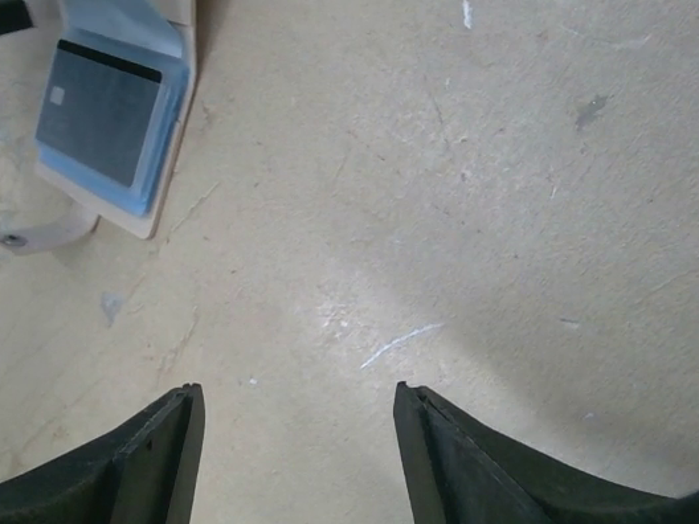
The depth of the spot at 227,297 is 0.25m.
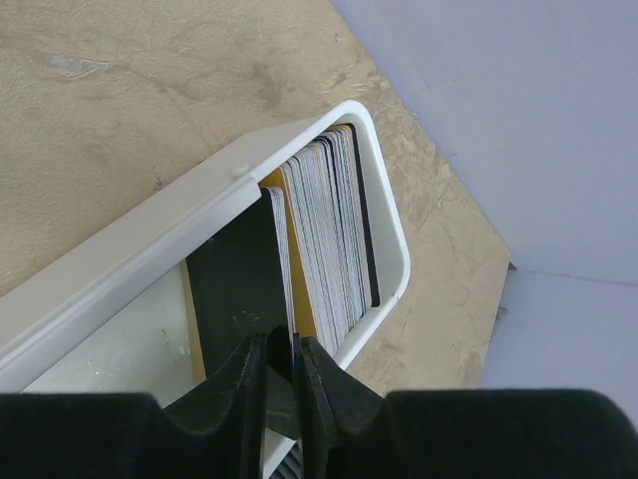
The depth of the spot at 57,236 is 0.15m.
